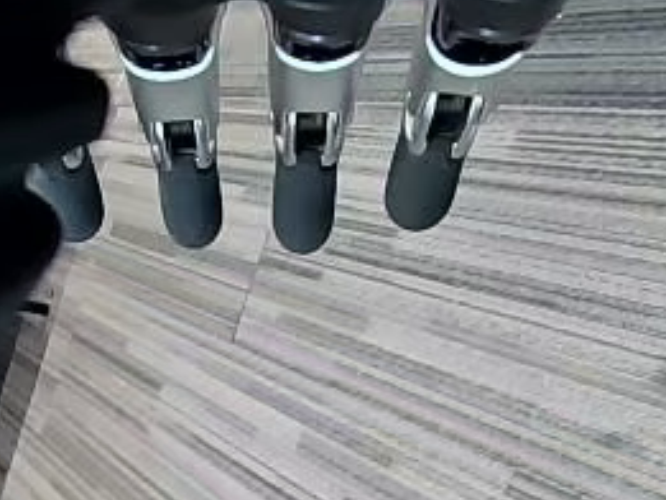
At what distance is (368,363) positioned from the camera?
0.85 meters

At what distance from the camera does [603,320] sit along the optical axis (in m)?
0.70

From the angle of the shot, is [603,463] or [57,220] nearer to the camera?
[57,220]

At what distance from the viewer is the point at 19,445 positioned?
1.35 metres

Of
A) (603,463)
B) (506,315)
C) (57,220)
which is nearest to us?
(57,220)

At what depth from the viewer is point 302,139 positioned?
0.17 meters

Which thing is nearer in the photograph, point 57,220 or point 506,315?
point 57,220

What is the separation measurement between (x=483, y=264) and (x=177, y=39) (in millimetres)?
677

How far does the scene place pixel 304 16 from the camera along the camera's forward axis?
0.12 m

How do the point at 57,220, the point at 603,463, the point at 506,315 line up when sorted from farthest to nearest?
the point at 506,315
the point at 603,463
the point at 57,220

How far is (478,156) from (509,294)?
148 millimetres

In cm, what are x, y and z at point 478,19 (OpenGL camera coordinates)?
(1.8, 2.9, -11.8)

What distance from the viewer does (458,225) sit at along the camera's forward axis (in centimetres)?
83.0

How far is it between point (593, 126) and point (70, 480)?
897 mm

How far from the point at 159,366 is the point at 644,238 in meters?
0.66

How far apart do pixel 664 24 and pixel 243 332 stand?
529 mm

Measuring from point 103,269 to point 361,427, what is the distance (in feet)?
2.03

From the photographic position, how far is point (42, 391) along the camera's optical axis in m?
1.34

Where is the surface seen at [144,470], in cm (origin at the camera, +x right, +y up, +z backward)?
(-26.2, -30.2, -106.9)

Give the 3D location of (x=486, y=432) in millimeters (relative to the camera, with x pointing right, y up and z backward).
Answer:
(139, -165, -735)

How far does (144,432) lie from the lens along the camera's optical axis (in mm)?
1093

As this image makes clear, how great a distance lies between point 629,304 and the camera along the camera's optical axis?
27.11 inches
